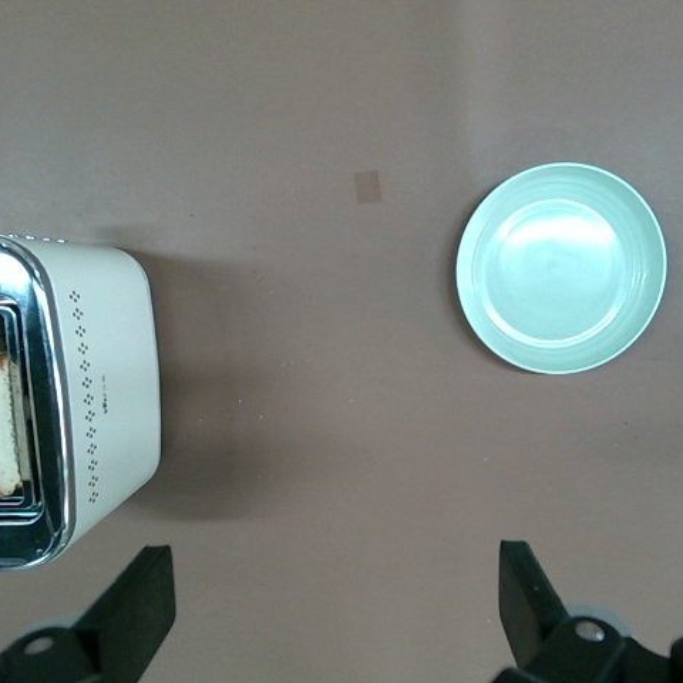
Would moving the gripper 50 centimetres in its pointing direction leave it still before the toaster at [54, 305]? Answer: no
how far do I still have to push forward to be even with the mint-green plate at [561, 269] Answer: 15.1 inches
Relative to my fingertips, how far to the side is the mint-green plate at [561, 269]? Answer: right: 7.5 inches
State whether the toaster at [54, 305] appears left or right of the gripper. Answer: left
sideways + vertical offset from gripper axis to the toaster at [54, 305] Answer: left: 8.5 inches; up: 2.8 inches
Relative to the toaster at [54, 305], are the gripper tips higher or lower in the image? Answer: lower
